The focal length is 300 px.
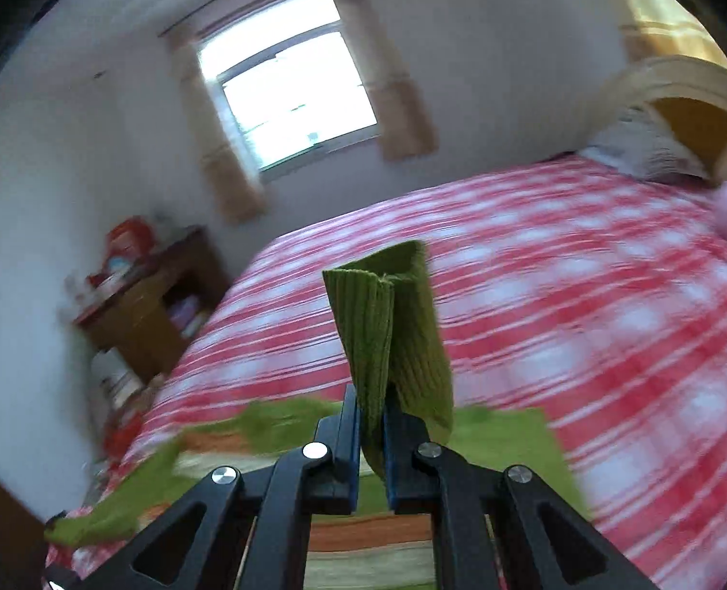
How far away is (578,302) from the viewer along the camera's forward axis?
0.385 meters

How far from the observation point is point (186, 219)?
6.886 ft

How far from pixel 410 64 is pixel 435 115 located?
0.417m

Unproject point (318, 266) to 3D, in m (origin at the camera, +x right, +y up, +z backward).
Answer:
(-0.133, 0.085, -0.880)

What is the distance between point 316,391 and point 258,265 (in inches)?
33.06

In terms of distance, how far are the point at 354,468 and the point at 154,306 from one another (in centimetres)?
189.0

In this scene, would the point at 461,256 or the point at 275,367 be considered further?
the point at 461,256

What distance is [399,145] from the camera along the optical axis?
179.1 cm

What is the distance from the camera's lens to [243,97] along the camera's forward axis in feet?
5.747

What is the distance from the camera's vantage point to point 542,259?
20.48 inches

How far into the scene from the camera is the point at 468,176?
1919 millimetres

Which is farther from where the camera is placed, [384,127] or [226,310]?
[384,127]

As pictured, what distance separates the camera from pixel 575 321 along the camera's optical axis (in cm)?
35.8

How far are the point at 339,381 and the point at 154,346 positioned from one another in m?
1.536

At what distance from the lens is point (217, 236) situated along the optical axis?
2.183m

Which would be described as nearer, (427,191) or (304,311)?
(304,311)

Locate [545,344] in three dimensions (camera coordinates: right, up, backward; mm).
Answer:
(251, -65, -350)
